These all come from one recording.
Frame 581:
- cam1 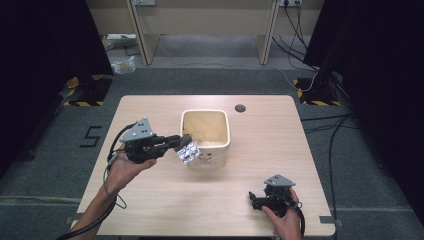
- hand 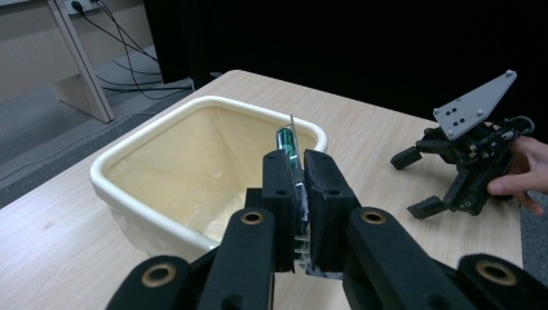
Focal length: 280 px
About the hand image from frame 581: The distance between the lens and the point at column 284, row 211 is 8 cm.
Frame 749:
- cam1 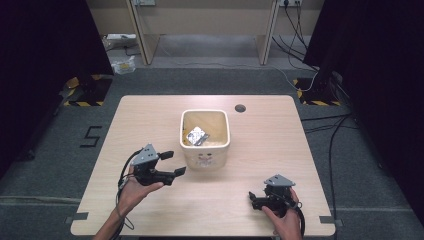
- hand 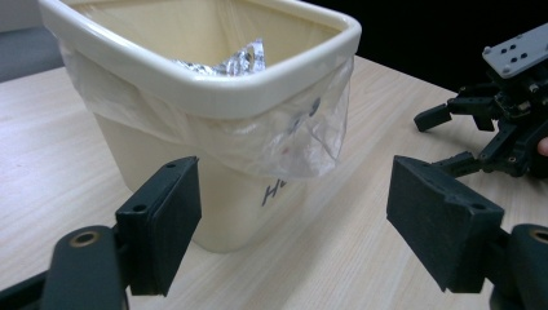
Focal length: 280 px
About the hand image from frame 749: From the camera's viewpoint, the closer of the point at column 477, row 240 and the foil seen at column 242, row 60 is the point at column 477, row 240.
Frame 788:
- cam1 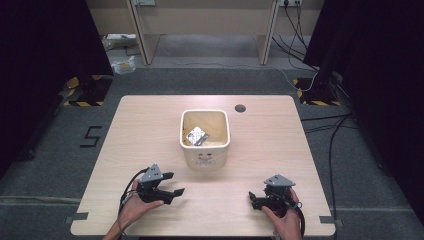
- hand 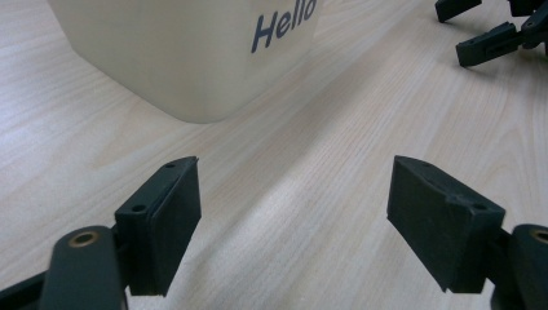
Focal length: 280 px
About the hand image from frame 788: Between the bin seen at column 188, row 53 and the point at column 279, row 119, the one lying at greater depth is the point at column 279, row 119.
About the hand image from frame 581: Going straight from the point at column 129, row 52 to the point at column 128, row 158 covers 167 cm.
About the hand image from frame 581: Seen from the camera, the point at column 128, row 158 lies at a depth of 25 cm.
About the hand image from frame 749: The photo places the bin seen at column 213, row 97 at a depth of 11 cm.
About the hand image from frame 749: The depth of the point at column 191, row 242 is 22 cm.
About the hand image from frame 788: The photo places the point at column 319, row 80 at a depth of 21 cm.
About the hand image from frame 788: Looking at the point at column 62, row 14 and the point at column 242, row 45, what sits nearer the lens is the point at column 242, row 45.
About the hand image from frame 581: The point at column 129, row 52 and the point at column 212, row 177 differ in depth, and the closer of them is the point at column 212, row 177.
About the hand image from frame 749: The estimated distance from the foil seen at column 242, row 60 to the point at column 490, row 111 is 28 cm.
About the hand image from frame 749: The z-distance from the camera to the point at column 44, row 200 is 23 cm.
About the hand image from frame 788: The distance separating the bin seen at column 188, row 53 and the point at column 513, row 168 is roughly 21 cm.
